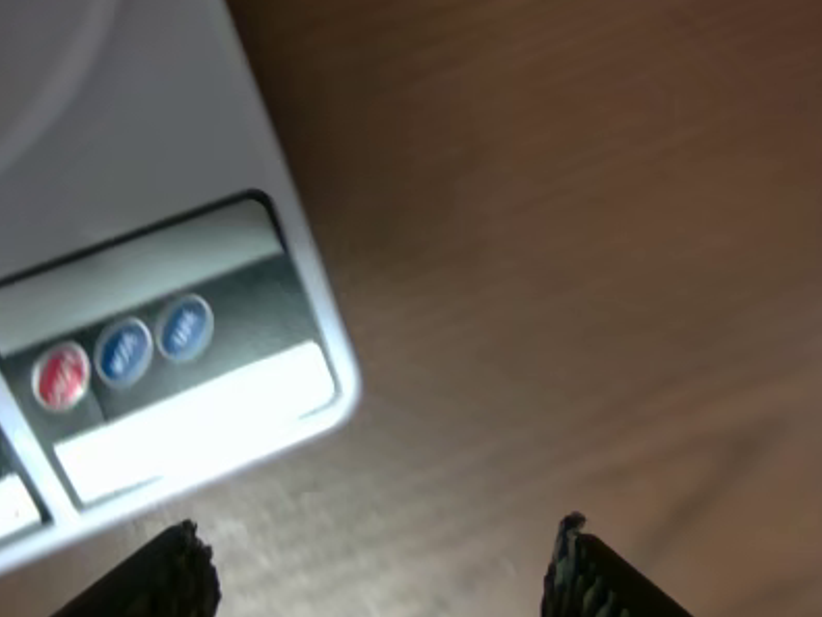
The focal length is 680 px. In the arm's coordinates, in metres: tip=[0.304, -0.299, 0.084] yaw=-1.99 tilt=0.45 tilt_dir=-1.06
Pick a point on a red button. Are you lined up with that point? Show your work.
Red button: at (59, 377)
Spot straight below the gripper: (295, 440)
Error right in the image ≈ -0.053 m
Error up in the image ≈ 0.018 m
Image right, in the arm's axes = (cos(yaw), sin(yaw)) = (cos(-1.99), sin(-1.99)) = (-0.407, -0.913)
Image up, in the arm's axes = (-sin(yaw), cos(yaw)) = (0.913, -0.407)
Move = error right × image right + error up × image up = -0.053 × (-0.407, -0.913) + 0.018 × (0.913, -0.407) = (0.038, 0.041) m
New position = tip + move = (0.304, -0.299) + (0.038, 0.041) = (0.342, -0.258) m
Distance to move = √(0.038² + 0.041²) = 0.056 m
Lined up (within 0.02 m)? 0.056 ≥ 0.02, so no
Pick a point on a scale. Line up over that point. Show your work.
Scale: at (32, 337)
Spot straight below the gripper: (295, 440)
Error right in the image ≈ -0.058 m
Error up in the image ≈ 0.027 m
Image right, in the arm's axes = (cos(yaw), sin(yaw)) = (cos(-1.99), sin(-1.99)) = (-0.407, -0.913)
Image up, in the arm's axes = (-sin(yaw), cos(yaw)) = (0.913, -0.407)
Move = error right × image right + error up × image up = -0.058 × (-0.407, -0.913) + 0.027 × (0.913, -0.407) = (0.048, 0.042) m
New position = tip + move = (0.304, -0.299) + (0.048, 0.042) = (0.352, -0.257) m
Distance to move = √(0.048² + 0.042²) = 0.064 m
Lined up before moving (within 0.02 m)? 0.064 ≥ 0.02, so no
